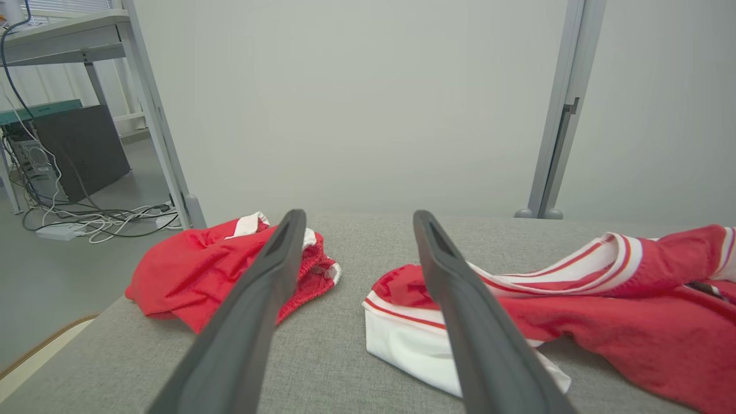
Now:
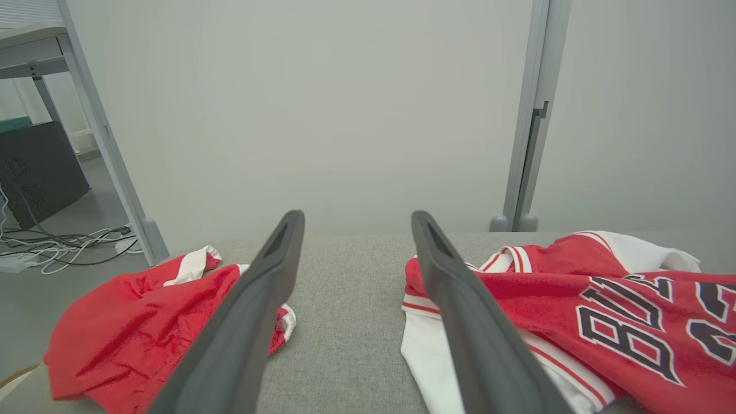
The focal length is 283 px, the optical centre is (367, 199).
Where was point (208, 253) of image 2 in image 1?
[259, 218]
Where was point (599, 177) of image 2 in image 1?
[626, 175]
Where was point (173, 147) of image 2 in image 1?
[218, 129]
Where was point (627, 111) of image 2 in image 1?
[657, 110]
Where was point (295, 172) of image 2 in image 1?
[329, 157]
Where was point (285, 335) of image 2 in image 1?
[334, 280]
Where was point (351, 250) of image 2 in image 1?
[384, 223]
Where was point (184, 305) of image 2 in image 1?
[251, 249]
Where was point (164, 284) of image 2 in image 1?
[225, 238]
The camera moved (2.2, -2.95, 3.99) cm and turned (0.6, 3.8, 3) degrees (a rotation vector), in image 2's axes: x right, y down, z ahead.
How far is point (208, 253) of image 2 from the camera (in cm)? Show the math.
Match in image 1: (259, 218)
Lens distortion: small
Corrected for the turn = (259, 218) rotated by (-0.6, -3.8, -3) degrees = (238, 228)
Shift in x = 238 - 208 = 30 px
Pixels from centre = 238 - 367 = -129 px
Depth = (focal length × move right - pixels from centre × move ahead) / shift = (283 × 2.2 - (-129) × 3.99) / 30 = (622.6 - (-514.71)) / 30 = 1137.31 / 30 = 37.9 cm
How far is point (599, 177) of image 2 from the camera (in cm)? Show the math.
Match in image 1: (626, 175)
Lens distortion: too large to triangulate
Depth by eye ≈ 61.9 cm
